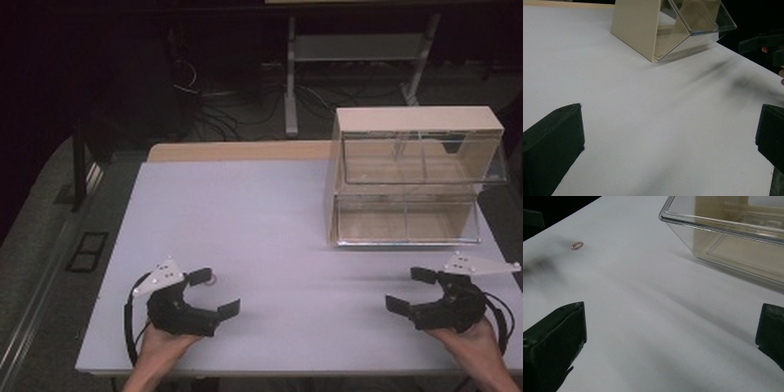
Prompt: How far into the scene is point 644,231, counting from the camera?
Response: The depth is 33.3 centimeters.

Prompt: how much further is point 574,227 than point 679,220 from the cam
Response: 29.6 centimeters farther.

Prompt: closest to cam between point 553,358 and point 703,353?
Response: Point 553,358 is closer.

